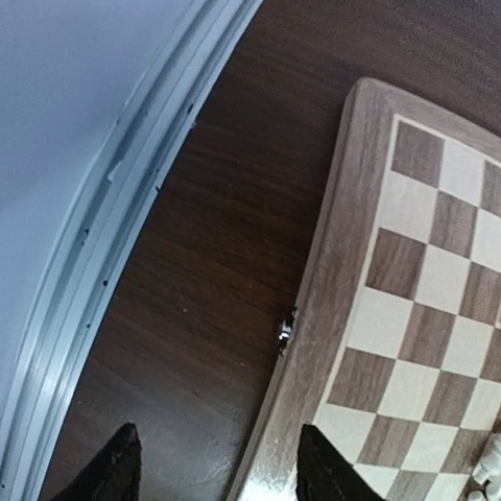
- the square wooden chessboard at column 426, row 249 approach depth from the fingertips (inches): 3
- lateral correction for the square wooden chessboard at column 426, row 249: right
